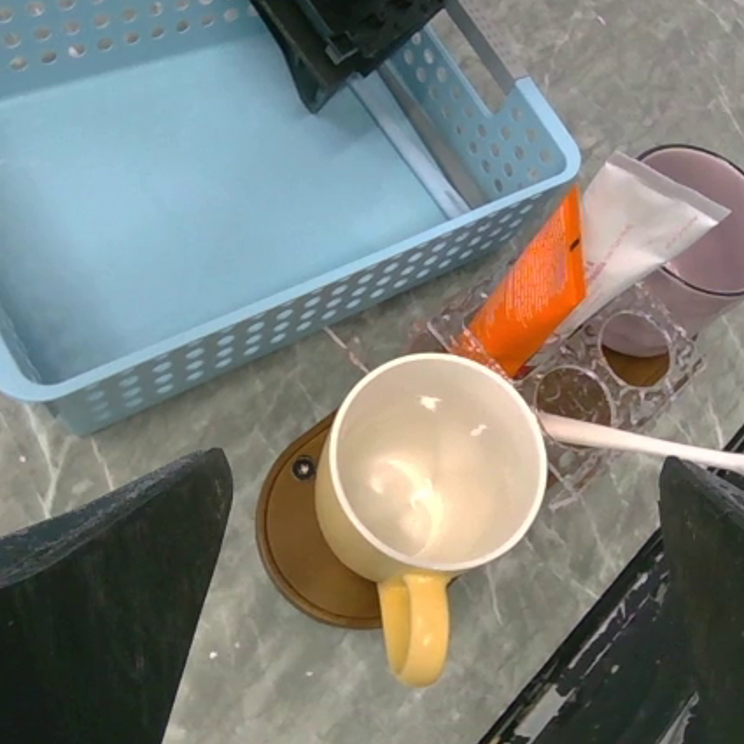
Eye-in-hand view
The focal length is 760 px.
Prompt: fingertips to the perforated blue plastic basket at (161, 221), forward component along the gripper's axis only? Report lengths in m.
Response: 0.241

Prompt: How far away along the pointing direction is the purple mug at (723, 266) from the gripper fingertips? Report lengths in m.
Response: 0.231

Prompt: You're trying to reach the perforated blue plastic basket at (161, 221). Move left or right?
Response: left

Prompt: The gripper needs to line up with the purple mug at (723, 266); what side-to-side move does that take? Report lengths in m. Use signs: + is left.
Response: -0.141

